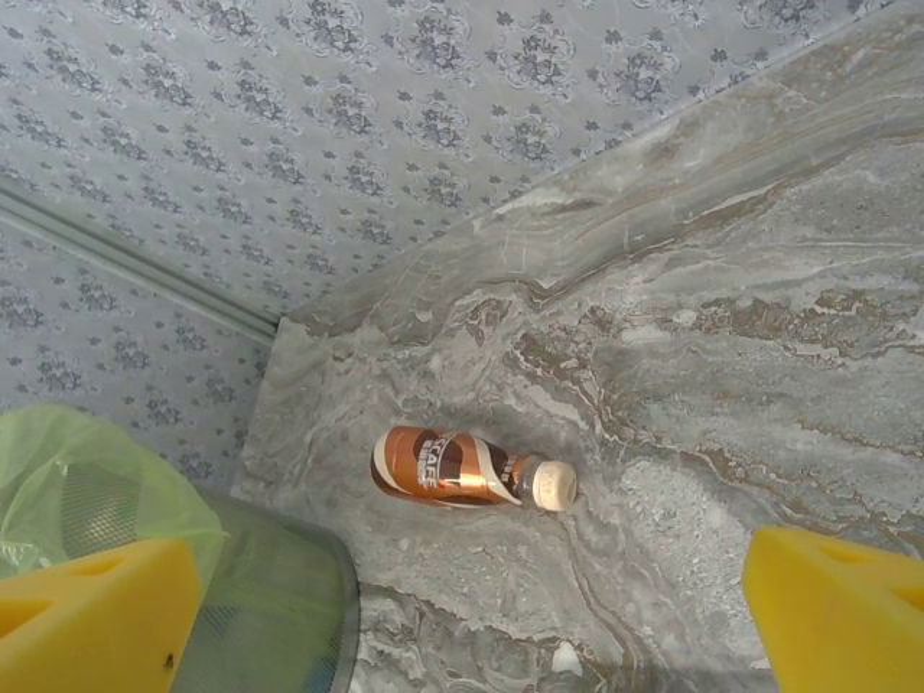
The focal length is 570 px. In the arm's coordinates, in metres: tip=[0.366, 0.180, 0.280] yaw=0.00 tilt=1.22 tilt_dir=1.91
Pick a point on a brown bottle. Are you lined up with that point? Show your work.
Brown bottle: pixel (462, 468)
Where the gripper would land if lowered vertically: (869, 685)
Offset right in the image ≈ -0.188 m
Offset up in the image ≈ 0.146 m
Image right, in the arm's axes = (cos(yaw), sin(yaw)) = (cos(0.00), sin(0.00)) = (1.000, 0.000)
Image up, in the arm's axes = (-sin(yaw), cos(yaw)) = (0.000, 1.000)
Move = offset right * image right + offset up * image up = -0.188 * (1.000, 0.000) + 0.146 * (0.000, 1.000) = (-0.188, 0.146) m
Goal = tip + move = (0.366, 0.180) + (-0.188, 0.146) = (0.178, 0.326) m
Length of the move = sqrt((-0.188)^2 + 0.146^2) = 0.238 m
Lined up (within 0.02 m)? 0.238 >= 0.02, so no
